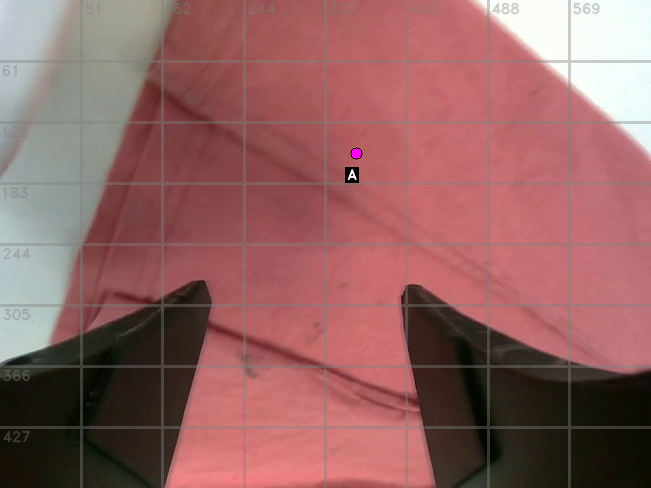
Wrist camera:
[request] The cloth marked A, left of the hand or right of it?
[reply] Right, I think.
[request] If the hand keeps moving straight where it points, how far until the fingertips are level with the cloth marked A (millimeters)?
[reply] Roughly 63 mm.
